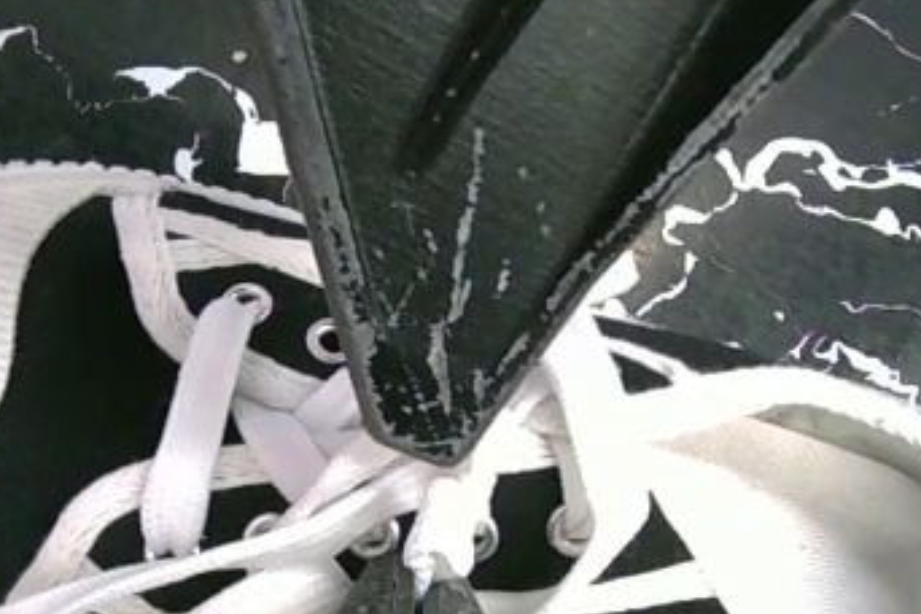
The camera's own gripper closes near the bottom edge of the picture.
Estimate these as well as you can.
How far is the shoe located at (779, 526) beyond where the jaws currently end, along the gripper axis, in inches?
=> Approx. 1.4 in
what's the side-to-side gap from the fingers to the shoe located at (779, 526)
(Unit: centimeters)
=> 6.6 cm right
